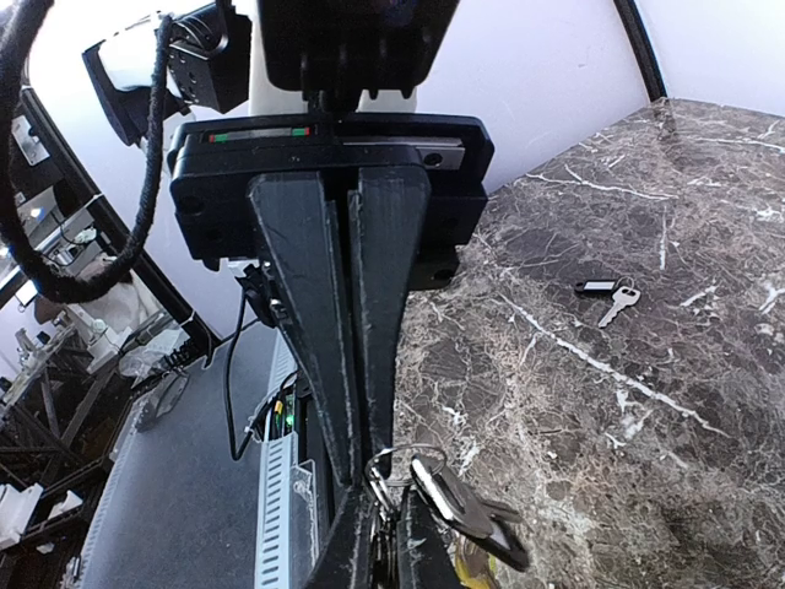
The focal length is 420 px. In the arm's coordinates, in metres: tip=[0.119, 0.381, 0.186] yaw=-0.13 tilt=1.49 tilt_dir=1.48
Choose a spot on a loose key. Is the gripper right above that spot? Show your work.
Loose key: pixel (628, 297)
Spot straight below the gripper: (382, 508)
Offset right in the picture ≈ 0.157 m
Offset up in the picture ≈ 0.231 m
Picture right, in the arm's axes = (cos(yaw), sin(yaw)) = (cos(-0.13), sin(-0.13)) = (0.992, -0.130)
Picture up, in the arm's axes = (-sin(yaw), cos(yaw)) = (0.130, 0.992)
Move = offset right × picture right + offset up × picture up = 0.157 × (0.992, -0.130) + 0.231 × (0.130, 0.992) = (0.186, 0.209) m
Target = tip + move = (0.119, 0.381) + (0.186, 0.209) = (0.305, 0.590) m
Length of the move = √(0.186² + 0.209²) = 0.280 m
Lined up (within 0.02 m)? 0.280 ≥ 0.02, so no
